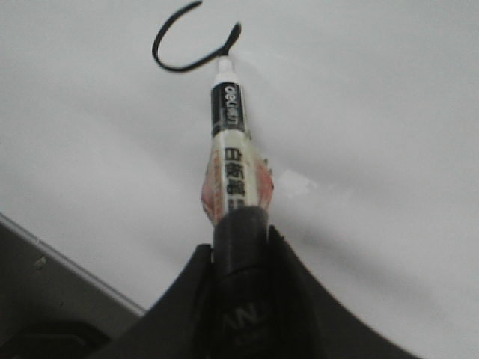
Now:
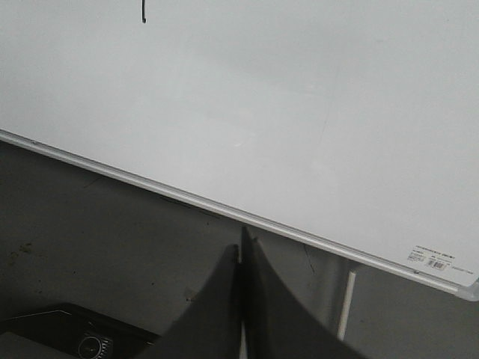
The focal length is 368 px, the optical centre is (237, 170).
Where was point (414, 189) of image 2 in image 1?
out of view
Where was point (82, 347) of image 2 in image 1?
out of view
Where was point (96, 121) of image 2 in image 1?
[108, 248]
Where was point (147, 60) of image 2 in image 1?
[184, 215]
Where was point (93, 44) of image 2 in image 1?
[113, 171]
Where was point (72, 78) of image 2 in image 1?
[83, 197]
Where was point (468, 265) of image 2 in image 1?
out of view
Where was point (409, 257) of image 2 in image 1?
out of view
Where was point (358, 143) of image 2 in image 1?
out of view
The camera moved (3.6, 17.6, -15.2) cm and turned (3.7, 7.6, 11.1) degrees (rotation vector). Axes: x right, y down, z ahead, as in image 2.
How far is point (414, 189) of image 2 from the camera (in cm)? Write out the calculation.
Match in image 1: out of view, so can't triangulate
Depth ~ 40.6 cm
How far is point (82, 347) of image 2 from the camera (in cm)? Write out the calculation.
Match in image 1: out of view, so can't triangulate
Depth ~ 86.7 cm
